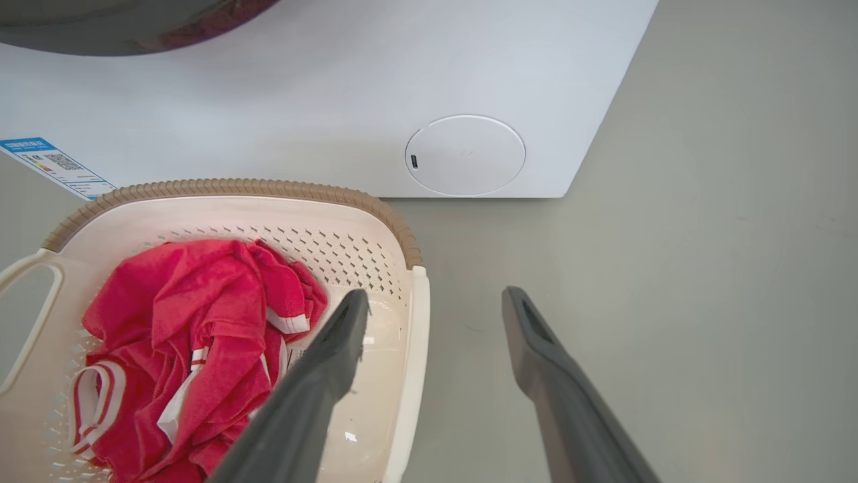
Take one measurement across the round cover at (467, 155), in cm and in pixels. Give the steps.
Actual size ≈ 9.7 cm
Endpoints: (405, 155), (525, 155)
Size in pixels = 525 - 405 = 120 px
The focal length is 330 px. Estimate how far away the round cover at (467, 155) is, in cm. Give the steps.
Depth = focal length · actual size / size in pixels = 330 · 9.7 / 120 = 26.7 cm
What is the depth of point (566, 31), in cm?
17.1
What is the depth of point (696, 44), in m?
0.43
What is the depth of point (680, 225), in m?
0.34
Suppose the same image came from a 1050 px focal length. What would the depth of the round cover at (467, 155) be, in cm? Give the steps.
Depth = focal length · actual size / size in pixels = 1050 · 9.7 / 120 = 84.9 cm
